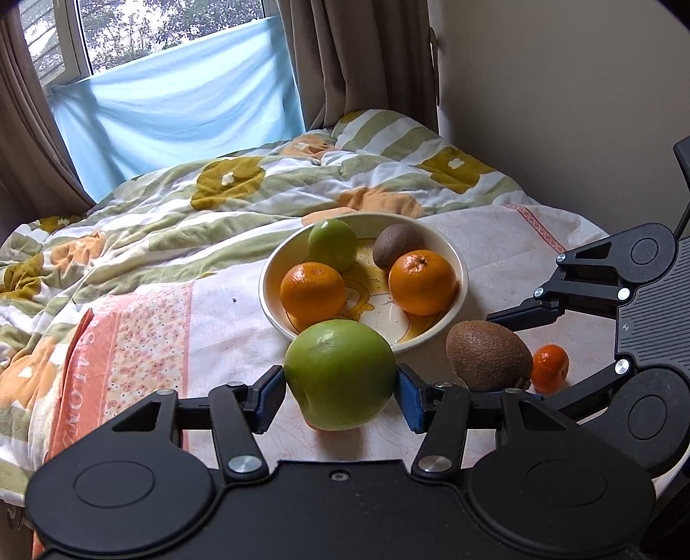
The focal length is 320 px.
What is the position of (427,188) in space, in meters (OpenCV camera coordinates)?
(0.224, -0.287, 0.779)

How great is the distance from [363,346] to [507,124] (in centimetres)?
114.5

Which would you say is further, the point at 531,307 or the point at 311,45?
the point at 311,45

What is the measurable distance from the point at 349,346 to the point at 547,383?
0.183 metres

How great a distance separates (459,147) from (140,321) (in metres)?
1.358

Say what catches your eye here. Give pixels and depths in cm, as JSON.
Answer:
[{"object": "patterned quilt", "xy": [216, 216], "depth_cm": 80.4}]

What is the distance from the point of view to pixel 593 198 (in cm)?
67.2

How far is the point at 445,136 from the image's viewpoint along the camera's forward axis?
129.4 cm

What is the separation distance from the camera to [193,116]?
1.188 metres

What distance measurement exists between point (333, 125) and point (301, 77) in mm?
250

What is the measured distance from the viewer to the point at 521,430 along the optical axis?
0.069 metres

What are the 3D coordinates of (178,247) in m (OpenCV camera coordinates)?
(-0.420, -0.134, 0.753)

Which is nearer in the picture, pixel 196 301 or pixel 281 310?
pixel 281 310

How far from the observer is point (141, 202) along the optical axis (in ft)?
3.190

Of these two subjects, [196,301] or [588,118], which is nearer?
[196,301]

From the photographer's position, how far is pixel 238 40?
1.005 metres

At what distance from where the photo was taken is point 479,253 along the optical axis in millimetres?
353

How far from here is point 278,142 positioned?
1.203 metres
